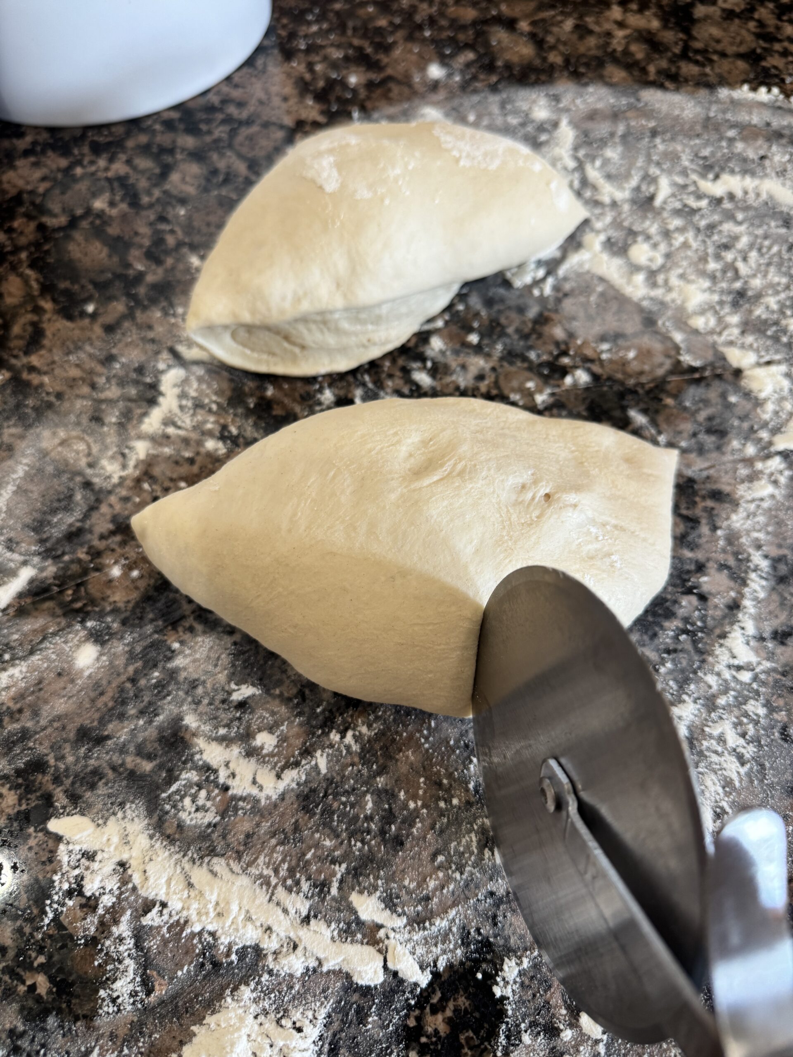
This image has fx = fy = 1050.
If I drew a straight line from the stainless steel cutting wheel seen at (592, 808) to the pizza dough seen at (411, 537), how long would it be?
About 3.7in.
Is the distance from the camera to the pizza dough seen at (411, 537) greater than the distance to the stainless steel cutting wheel? Answer yes or no.
Yes.
I want to know how far the spot at (296, 798) is from the spot at (733, 778).
About 5.1in.
Based on this photo, what's the distance between the spot at (499, 561) and the spot at (205, 547)?
About 3.5in.
Give the depth of the spot at (205, 547) relative to the camera.
About 12.4in.
